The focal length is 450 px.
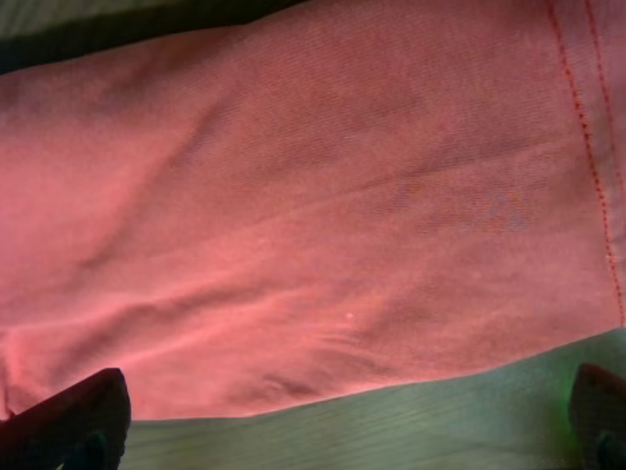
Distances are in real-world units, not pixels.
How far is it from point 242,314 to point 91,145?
0.302 ft

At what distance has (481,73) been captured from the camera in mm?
101

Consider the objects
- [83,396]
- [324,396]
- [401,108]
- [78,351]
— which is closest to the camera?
[83,396]

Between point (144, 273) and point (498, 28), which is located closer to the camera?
point (498, 28)

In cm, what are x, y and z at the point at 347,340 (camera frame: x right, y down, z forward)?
(1.5, 4.4, 18.8)

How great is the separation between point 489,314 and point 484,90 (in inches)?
3.14

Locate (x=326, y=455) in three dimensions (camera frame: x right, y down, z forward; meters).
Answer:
(0.009, 0.135, 0.272)

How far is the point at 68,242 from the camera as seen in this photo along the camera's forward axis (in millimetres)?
182

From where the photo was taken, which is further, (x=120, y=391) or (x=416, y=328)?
(x=416, y=328)

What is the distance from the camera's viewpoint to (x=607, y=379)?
0.080 meters

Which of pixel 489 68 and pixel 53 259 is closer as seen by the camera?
pixel 489 68

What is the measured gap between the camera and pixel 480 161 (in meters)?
0.115

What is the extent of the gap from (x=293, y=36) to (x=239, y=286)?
0.103 metres

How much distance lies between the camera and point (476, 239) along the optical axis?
0.132 meters

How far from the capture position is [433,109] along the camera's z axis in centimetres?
11.0

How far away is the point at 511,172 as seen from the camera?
0.374ft

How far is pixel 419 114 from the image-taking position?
11.1 cm

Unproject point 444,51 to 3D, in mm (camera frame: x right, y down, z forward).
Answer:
(30, -42, 101)

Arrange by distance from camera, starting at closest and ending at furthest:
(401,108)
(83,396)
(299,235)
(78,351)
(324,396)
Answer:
1. (83,396)
2. (401,108)
3. (299,235)
4. (324,396)
5. (78,351)

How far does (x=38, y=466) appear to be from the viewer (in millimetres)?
71

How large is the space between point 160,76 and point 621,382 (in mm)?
130

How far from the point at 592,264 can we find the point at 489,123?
5.5 cm

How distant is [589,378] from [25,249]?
0.202 m
